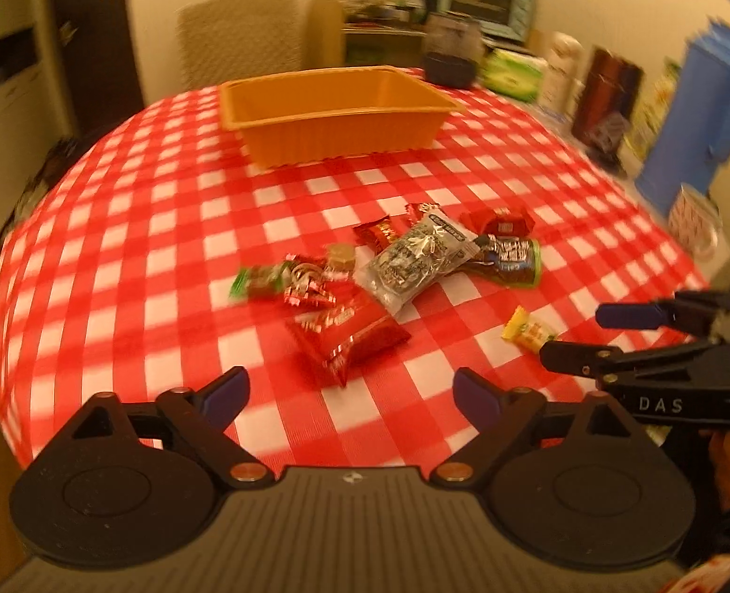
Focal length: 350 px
Along the camera's viewing axis, the orange bin at [333, 113] is 0.312 metres out.
Comparing pixel [348, 127] with the red packet at [348, 338], the nearer to the camera is the red packet at [348, 338].
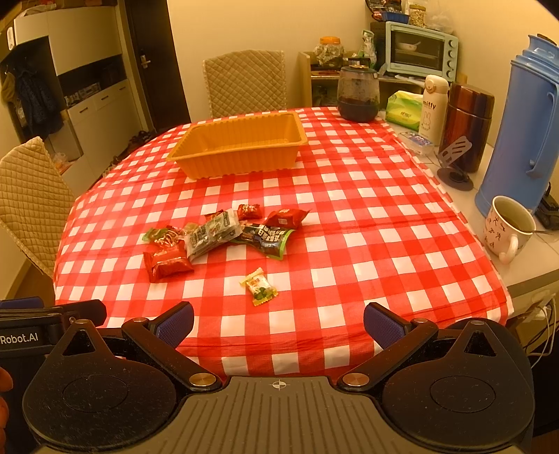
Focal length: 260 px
Along the camera's viewing axis, pixel [420, 306] is 0.274 metres out.
Comparing pixel [234, 331] with the dark jar at [358, 94], the nearer to the camera is pixel [234, 331].
